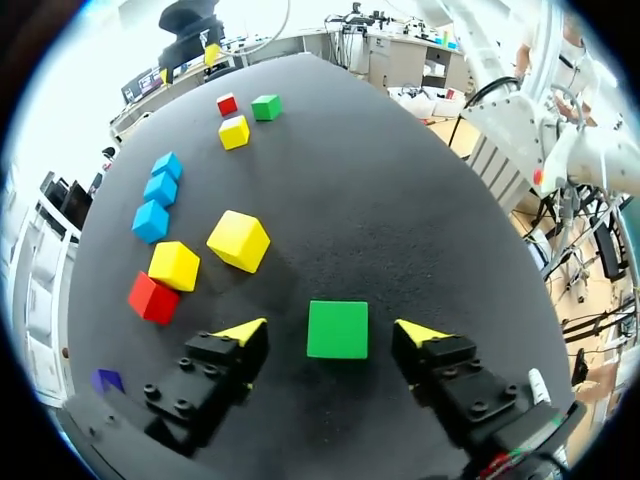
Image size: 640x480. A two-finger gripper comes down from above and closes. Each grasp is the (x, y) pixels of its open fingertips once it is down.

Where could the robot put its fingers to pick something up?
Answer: [[227, 293], [259, 208]]

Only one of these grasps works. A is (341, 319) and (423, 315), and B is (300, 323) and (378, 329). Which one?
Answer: B

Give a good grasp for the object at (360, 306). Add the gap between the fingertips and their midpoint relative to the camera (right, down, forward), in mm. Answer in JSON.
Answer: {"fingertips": [[296, 332], [382, 333]], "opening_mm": 52, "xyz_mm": [6, 53, 118]}

